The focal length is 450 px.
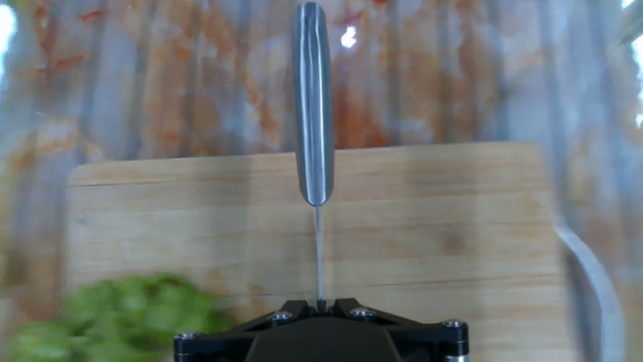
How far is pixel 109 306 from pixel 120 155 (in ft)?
0.384

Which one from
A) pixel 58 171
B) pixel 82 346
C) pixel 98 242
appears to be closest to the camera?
pixel 82 346

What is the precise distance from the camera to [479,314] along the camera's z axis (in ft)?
0.964

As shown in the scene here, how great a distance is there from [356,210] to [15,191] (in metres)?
0.259

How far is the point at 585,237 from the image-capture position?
1.051 ft

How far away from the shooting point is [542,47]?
1.177ft

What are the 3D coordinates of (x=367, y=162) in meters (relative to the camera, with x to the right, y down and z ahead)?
(0.030, -0.018, 0.322)

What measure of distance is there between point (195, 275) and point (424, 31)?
0.256 meters

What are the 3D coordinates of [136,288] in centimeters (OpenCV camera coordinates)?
(-12.2, 6.5, 29.3)

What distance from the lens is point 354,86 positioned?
0.356 metres

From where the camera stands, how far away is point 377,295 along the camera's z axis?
299 mm

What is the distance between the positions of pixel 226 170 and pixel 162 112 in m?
0.080

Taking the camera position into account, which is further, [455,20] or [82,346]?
[455,20]

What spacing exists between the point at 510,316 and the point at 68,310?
284mm

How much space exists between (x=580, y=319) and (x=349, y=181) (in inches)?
7.11

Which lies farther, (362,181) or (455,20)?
(455,20)

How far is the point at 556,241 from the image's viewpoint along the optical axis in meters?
0.304

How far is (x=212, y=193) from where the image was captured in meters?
0.321

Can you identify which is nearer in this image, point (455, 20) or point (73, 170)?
point (73, 170)

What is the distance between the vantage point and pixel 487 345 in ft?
0.948

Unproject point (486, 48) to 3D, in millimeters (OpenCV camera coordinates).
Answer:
(128, -110, 360)

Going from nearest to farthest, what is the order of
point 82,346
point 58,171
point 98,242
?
point 82,346 → point 98,242 → point 58,171

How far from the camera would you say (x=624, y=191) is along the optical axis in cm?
32.7
